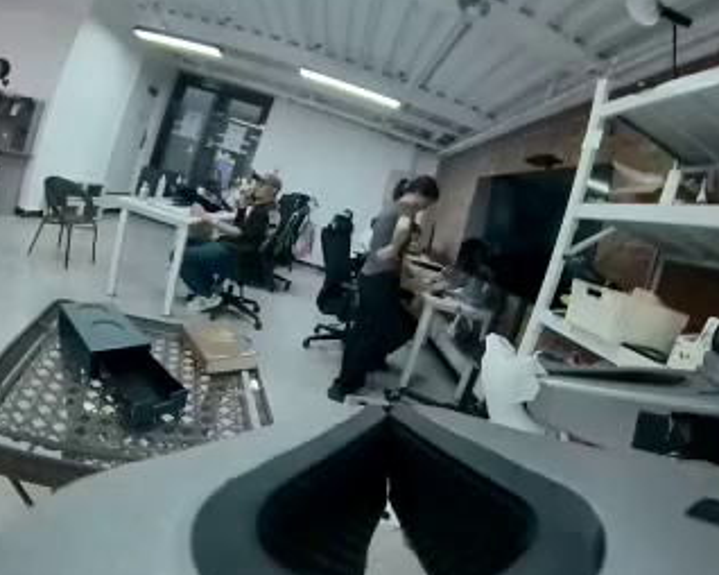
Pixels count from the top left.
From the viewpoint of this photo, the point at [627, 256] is 59 inches away.
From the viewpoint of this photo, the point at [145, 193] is 92 inches away.
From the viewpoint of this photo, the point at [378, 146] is 184 inches away.
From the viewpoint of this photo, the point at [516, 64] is 99 inches away.
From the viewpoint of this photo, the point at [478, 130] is 155 inches away.
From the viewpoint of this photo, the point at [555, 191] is 63 inches away.
